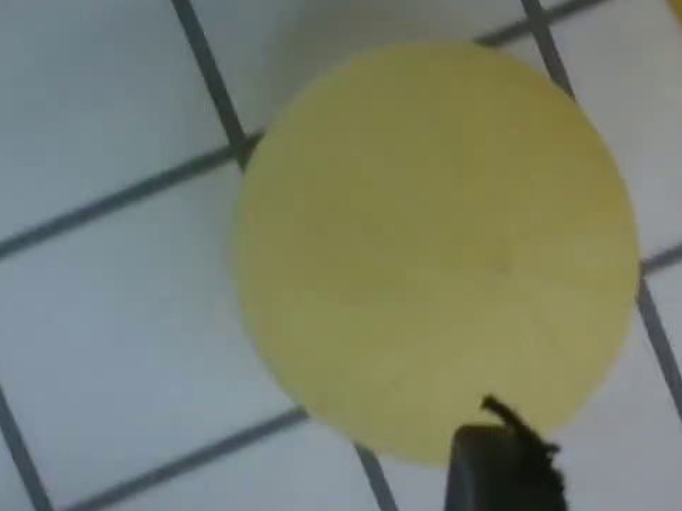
Question: How far are point 41,500 and point 213,23 from each other? (in inches) Reply in plain English.
Answer: 3.0 in or so.

Question: Please tell me the depth of point 668,312 as seen from the camera. (in inches) Reply in plain English.
Answer: Maybe 8.0 in.

Question: Quick check: how far is point 208,423 from point 456,131? (in inches) Reply in plain English.
Answer: Around 2.4 in, point to point.

Question: What depth does the camera see point 208,423 at? (in inches) Reply in plain English.
Answer: About 7.5 in from the camera.

Question: Can you estimate how far point 82,21 is from point 668,312? (in inches) Reply in plain English.
Answer: Best guess: 3.9 in.

Question: Point 82,21 is how far from the camera? (in inches) Reply in plain English.
Answer: About 7.1 in.

Question: camera to point 213,23 distance pls
(in inches) Reply in plain English.
Answer: Looks like 7.2 in.

Question: How far off is point 41,500 from whoever took this picture? (in inches) Reply in plain English.
Answer: Maybe 7.4 in.

